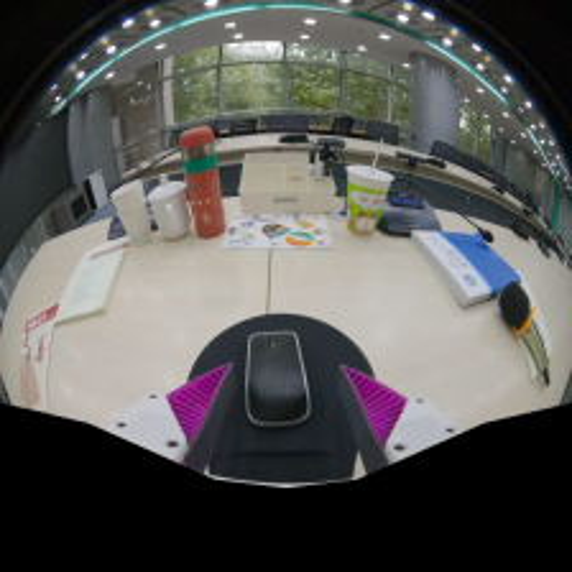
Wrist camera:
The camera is 237 mm above the table.
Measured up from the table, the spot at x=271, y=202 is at 28 mm.
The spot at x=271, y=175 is 75 mm above the table.
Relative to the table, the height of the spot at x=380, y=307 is 0 mm.
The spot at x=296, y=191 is 53 mm above the table.
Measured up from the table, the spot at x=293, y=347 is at 22 mm.
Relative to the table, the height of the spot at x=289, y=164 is 96 mm.
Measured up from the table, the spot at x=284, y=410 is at 23 mm.
